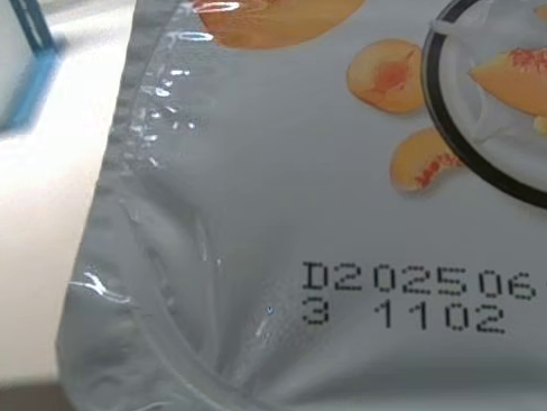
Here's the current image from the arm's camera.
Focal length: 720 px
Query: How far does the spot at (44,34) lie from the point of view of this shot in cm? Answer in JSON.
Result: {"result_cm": 79.7}
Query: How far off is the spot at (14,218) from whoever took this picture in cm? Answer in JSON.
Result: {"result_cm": 57.8}
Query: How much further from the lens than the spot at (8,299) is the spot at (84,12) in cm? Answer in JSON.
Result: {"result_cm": 39.9}
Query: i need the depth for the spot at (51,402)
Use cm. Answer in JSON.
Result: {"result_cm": 44.3}
